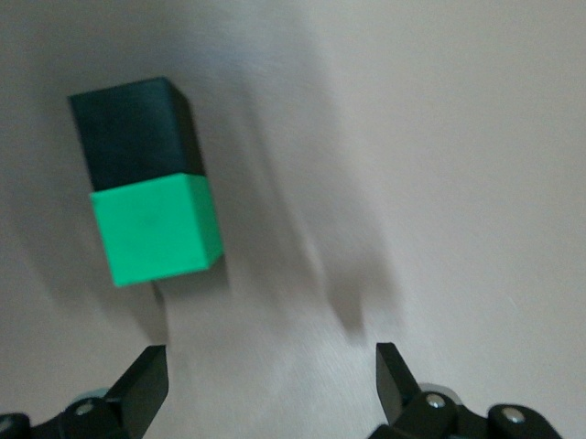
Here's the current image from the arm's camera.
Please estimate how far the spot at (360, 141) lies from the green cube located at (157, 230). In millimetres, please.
I get 94 millimetres.
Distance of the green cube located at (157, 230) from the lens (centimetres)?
Looks like 12.4 centimetres.
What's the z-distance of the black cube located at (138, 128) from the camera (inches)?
Looks like 4.7 inches.
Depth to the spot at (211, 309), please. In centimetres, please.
I'd estimate 16.4 centimetres.
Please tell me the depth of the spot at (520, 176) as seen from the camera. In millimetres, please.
Close to 164 millimetres.
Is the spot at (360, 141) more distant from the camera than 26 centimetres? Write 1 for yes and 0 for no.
0
